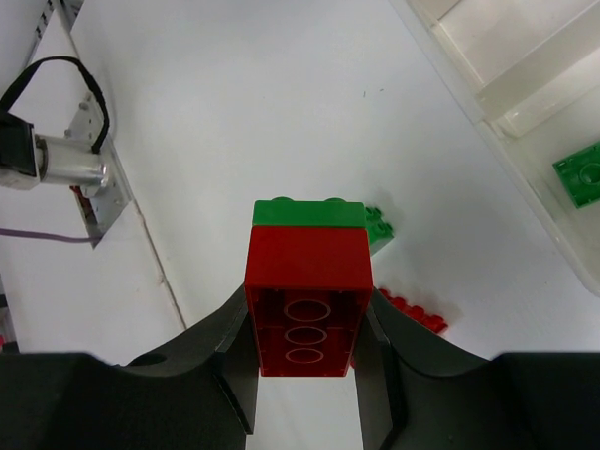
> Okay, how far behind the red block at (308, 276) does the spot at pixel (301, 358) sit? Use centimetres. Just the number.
3.5
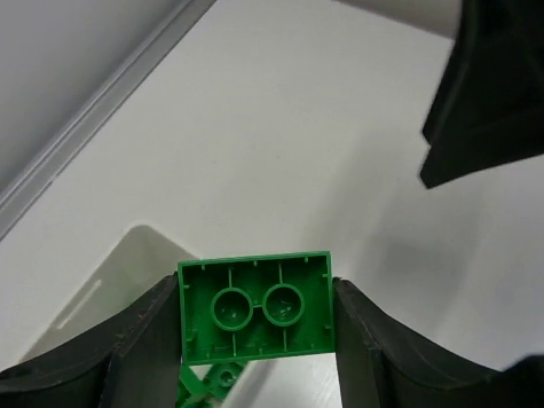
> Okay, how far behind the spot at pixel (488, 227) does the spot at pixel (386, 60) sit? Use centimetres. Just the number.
11.1
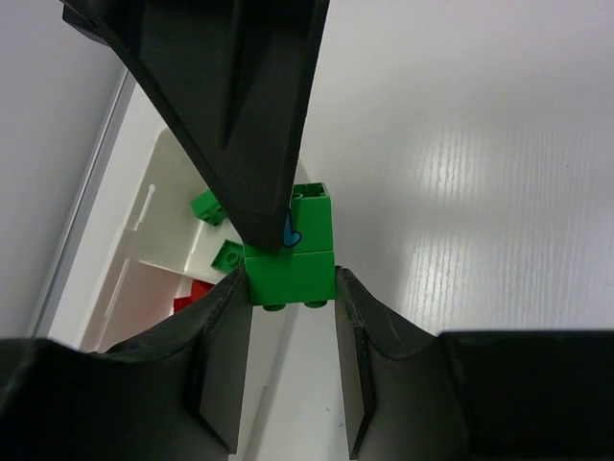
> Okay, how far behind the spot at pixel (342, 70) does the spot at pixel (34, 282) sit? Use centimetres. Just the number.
7.5
